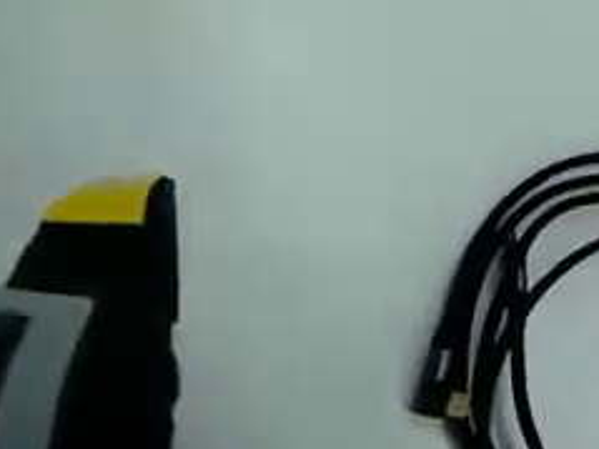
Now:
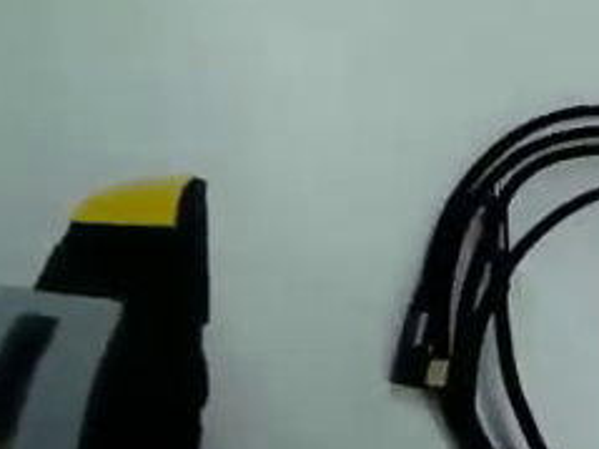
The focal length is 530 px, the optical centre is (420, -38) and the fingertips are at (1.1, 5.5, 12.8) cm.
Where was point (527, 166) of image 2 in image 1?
[548, 210]
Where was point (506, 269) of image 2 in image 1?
[524, 308]
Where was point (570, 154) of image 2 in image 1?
[589, 199]
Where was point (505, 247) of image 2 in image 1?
[523, 287]
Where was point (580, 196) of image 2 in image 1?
[597, 241]
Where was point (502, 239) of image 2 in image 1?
[521, 280]
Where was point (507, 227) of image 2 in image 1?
[526, 269]
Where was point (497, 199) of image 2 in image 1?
[518, 242]
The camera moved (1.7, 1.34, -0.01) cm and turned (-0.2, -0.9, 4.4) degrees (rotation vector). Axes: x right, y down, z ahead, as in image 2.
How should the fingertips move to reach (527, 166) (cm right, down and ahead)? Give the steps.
In image 1: (548, 210)
Lens distortion: too large to triangulate
Depth ≈ 16.3 cm
Right of the camera ≈ 3.5 cm
Down from the camera ≈ 6.7 cm
From the fingertips = (right, down, depth) − fingertips = (3.5, 6.7, 16.3) − (1.1, 5.5, 12.8) = (2.4, 1.2, 3.5) cm
Between the fingers? no
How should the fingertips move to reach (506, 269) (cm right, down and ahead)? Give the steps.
In image 1: (524, 308)
Lens distortion: too large to triangulate
Depth ≈ 13.3 cm
Right of the camera ≈ 2.5 cm
Down from the camera ≈ 8.8 cm
From the fingertips = (right, down, depth) − fingertips = (2.5, 8.8, 13.3) − (1.1, 5.5, 12.8) = (1.4, 3.3, 0.5) cm
Between the fingers? no
